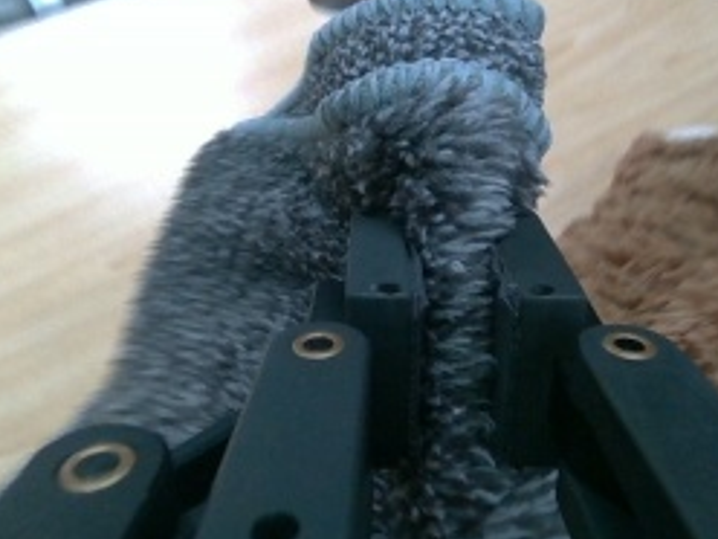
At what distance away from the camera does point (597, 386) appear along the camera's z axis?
6.8cm

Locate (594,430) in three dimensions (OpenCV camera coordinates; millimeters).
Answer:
(26, 18, 68)

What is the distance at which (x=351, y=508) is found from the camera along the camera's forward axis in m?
0.053

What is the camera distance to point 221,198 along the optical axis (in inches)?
5.24

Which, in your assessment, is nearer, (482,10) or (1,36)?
(482,10)

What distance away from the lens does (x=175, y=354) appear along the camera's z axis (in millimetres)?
122

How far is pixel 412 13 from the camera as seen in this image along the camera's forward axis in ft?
0.389

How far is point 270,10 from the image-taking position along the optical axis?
43.2 cm

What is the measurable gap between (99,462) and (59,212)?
11.37 inches

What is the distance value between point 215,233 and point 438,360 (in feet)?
0.195

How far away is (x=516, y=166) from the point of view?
101mm

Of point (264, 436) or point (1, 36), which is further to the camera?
point (1, 36)

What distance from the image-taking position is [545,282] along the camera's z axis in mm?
85

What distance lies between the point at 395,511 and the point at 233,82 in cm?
33.7

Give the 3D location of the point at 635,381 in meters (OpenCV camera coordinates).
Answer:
(0.031, 0.012, 0.067)

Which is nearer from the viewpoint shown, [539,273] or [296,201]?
[539,273]

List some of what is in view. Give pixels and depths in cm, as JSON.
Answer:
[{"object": "sock", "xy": [424, 88], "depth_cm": 10.3}]

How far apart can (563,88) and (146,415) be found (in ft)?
1.150
